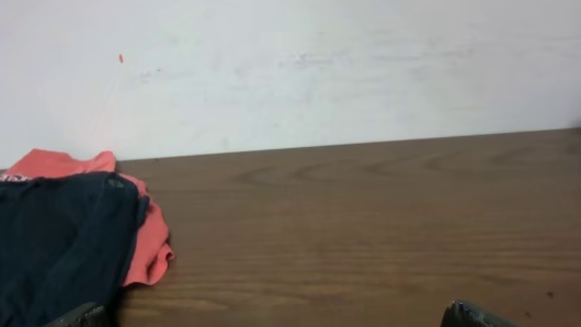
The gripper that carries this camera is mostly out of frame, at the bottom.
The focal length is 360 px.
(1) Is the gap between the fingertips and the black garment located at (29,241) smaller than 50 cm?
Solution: Yes.
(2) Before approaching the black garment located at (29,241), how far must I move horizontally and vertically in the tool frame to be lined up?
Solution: 22.7 cm to the left, then 10.8 cm down.
